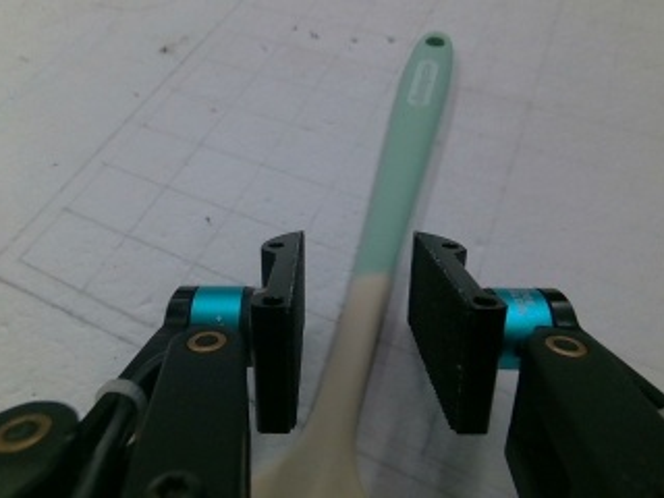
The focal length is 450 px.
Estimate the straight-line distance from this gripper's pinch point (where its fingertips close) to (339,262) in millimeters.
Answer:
10

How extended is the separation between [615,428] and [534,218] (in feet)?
0.285

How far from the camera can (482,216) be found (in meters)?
0.130

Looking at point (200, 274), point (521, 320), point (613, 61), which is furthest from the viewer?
point (613, 61)

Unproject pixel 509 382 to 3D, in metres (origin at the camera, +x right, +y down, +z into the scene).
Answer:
(0.035, 0.027, 0.091)

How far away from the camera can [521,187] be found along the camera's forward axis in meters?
0.136

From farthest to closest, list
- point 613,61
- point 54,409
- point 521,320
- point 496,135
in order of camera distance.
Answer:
1. point 613,61
2. point 496,135
3. point 521,320
4. point 54,409

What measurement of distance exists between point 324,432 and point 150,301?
0.056 meters

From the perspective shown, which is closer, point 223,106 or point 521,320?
point 521,320

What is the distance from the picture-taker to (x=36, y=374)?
0.105 m

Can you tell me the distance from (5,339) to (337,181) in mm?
99

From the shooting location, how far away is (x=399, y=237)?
4.93 inches

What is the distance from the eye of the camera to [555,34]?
0.586ft

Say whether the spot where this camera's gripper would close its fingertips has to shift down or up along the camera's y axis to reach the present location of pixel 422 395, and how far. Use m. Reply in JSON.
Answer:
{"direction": "down", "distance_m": 0.026}

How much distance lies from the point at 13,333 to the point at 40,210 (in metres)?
0.040

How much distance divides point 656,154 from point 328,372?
0.406 ft

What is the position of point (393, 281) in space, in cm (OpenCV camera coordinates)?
(1.6, 0.8, 11.9)

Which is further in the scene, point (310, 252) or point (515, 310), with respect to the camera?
point (310, 252)

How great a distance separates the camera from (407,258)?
4.87 inches

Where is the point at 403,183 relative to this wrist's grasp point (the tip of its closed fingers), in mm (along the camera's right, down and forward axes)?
(16, -27, 21)

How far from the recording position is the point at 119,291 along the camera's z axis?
11.8 centimetres

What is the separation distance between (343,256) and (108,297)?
0.063m

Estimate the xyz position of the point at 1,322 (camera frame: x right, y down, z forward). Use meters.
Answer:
(-0.086, 0.019, 0.113)

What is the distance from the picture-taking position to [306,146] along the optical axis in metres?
0.146

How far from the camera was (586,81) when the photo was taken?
0.533ft

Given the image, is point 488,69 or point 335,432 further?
point 488,69

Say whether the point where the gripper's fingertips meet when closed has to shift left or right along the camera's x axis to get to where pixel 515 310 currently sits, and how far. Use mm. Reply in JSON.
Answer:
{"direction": "right", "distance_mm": 26}
